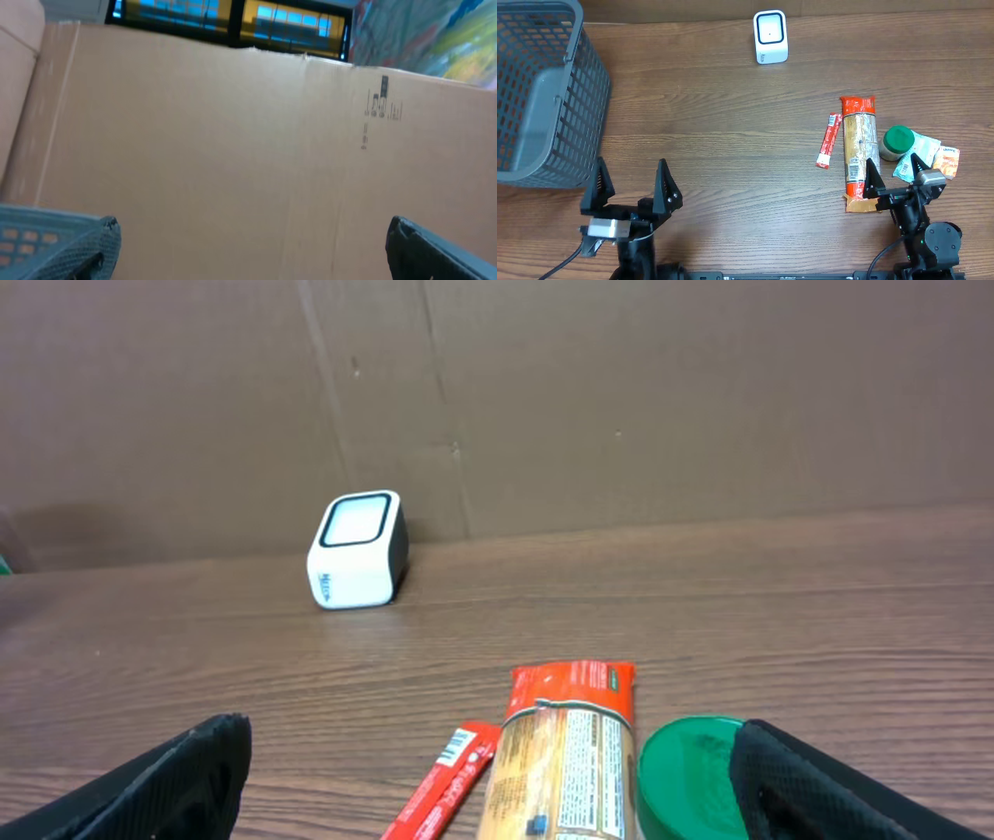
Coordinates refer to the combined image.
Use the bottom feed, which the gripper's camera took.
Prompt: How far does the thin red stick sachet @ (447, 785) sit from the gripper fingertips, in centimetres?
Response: 22.7 cm

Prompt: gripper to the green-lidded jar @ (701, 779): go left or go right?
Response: Right

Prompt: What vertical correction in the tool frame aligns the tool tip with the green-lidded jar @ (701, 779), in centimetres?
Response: Down 8.5 cm

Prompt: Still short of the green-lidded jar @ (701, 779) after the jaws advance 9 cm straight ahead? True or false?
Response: False

